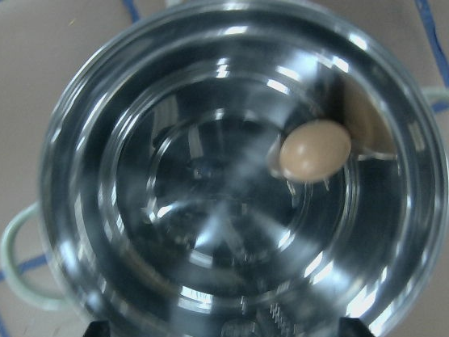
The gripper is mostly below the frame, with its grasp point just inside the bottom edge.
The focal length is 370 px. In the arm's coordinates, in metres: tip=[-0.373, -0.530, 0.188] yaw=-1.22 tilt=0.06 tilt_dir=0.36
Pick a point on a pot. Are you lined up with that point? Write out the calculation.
Pot: at (224, 268)
Where the gripper would land: (209, 255)
Offset right in the picture ≈ 0.012 m
Offset up in the picture ≈ -0.012 m
Picture right, in the arm's axes = (cos(yaw), sin(yaw)) = (cos(-1.22), sin(-1.22)) = (0.344, -0.939)
Picture up, in the arm's axes = (-sin(yaw), cos(yaw)) = (0.939, 0.344)
Move = offset right × picture right + offset up × picture up = 0.012 × (0.344, -0.939) + (-0.012) × (0.939, 0.344) = (-0.007, -0.015) m
Target = tip + move = (-0.373, -0.530) + (-0.007, -0.015) = (-0.380, -0.545) m
Length of the move = √((-0.007)² + (-0.015)²) = 0.017 m
Lined up (within 0.02 m)? 0.017 < 0.02, so yes
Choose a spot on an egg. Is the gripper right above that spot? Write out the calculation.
Egg: at (315, 149)
Where the gripper would land: (209, 255)
Offset right in the picture ≈ 0.077 m
Offset up in the picture ≈ 0.083 m
Picture right, in the arm's axes = (cos(yaw), sin(yaw)) = (cos(-1.22), sin(-1.22)) = (0.344, -0.939)
Picture up, in the arm's axes = (-sin(yaw), cos(yaw)) = (0.939, 0.344)
Move = offset right × picture right + offset up × picture up = 0.077 × (0.344, -0.939) + 0.083 × (0.939, 0.344) = (0.104, -0.044) m
Target = tip + move = (-0.373, -0.530) + (0.104, -0.044) = (-0.269, -0.574) m
Length of the move = √(0.104² + (-0.044)²) = 0.113 m
Lined up (within 0.02 m)? 0.113 ≥ 0.02, so no
